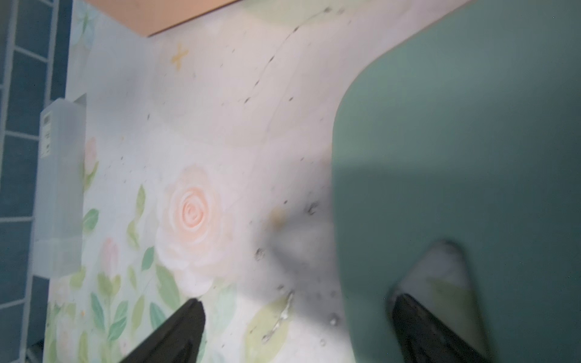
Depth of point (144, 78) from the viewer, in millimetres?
210 mm

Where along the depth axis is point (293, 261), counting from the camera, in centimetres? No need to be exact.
12 cm

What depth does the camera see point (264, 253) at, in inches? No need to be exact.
5 in

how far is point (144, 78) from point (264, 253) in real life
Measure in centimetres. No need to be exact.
21 cm

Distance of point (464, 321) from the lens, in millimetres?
83 mm

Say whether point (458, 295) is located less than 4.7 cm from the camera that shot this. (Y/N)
N

